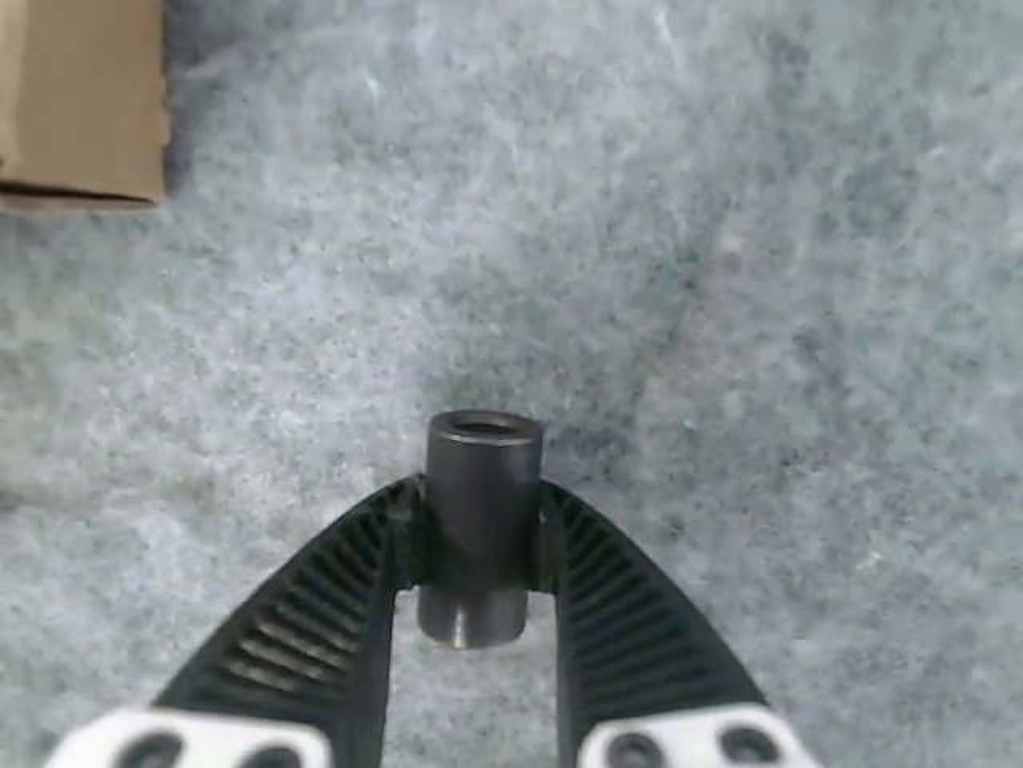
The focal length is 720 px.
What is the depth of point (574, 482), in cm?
13.2
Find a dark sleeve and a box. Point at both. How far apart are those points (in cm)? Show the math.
Dark sleeve: at (481, 464), depth ≈ 11.1 cm
Box: at (72, 96), depth ≈ 10.2 cm
Offset across the image ≈ 7.8 cm
Depth offset = 11.1 − 10.2 = 0.9 cm
Straight-line distance = √(offset across the image² + depth offset²) = √(7.8² + 0.9²) = 7.9 cm
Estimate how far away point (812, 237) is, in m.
0.123
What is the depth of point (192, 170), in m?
0.125
